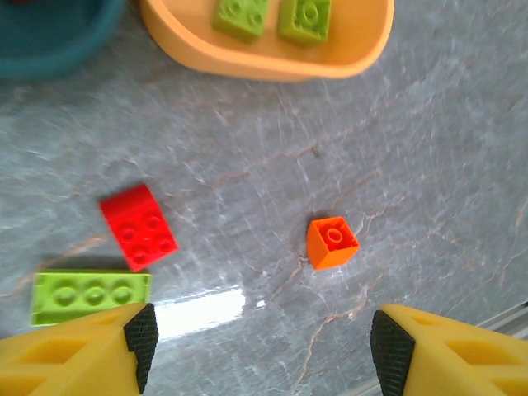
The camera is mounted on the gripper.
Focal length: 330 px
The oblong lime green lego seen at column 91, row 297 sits 20.0cm from the camera.
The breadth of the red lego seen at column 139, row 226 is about 3.1cm.
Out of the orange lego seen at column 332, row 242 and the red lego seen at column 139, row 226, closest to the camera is the red lego.
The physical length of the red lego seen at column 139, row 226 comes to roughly 5.1cm.
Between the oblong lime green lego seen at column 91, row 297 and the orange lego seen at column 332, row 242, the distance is 17.6cm.
